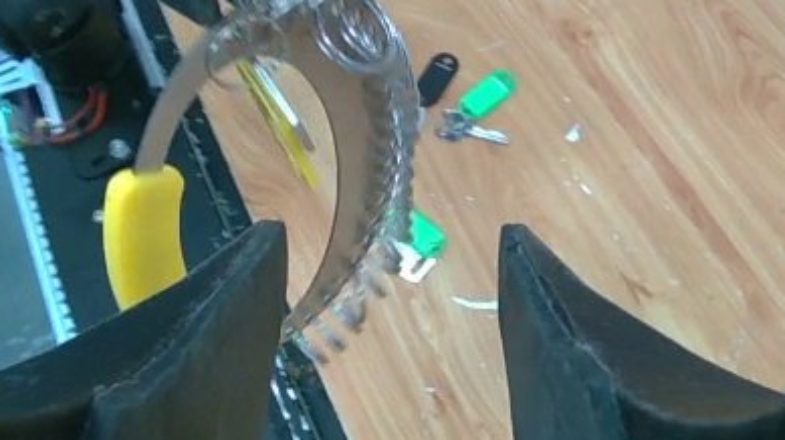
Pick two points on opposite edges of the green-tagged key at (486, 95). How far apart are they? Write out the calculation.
Actual size ≈ 4.6 cm
Endpoints: (467, 115), (510, 72)
Apparent size = √((510 - 467)² + (115 - 72)²) = 61 px
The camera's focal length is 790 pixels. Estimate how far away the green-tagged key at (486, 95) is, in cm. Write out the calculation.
Distance from the camera = focal length · actual size / apparent size = 790 · 4.6 / 61 = 59.6 cm
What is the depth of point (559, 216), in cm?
52.6
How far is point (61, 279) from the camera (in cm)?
53.5
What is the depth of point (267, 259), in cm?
12.9
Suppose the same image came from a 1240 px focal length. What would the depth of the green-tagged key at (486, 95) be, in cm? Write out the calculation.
Distance from the camera = focal length · actual size / apparent size = 1240 · 4.6 / 61 = 93.5 cm
